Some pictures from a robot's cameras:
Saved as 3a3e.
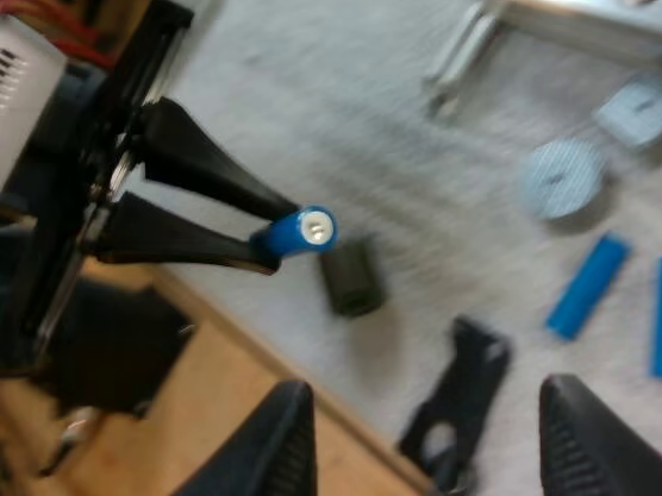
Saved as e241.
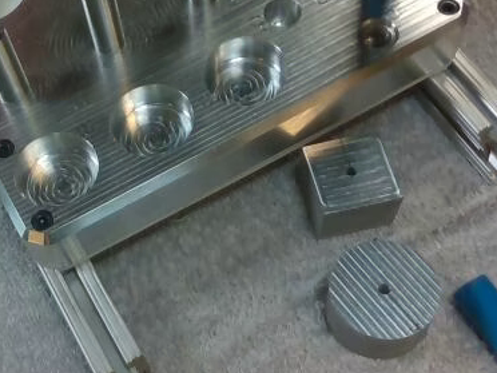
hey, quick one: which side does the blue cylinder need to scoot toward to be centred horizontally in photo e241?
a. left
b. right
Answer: a.
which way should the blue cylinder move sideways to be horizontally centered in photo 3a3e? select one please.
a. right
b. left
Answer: b.
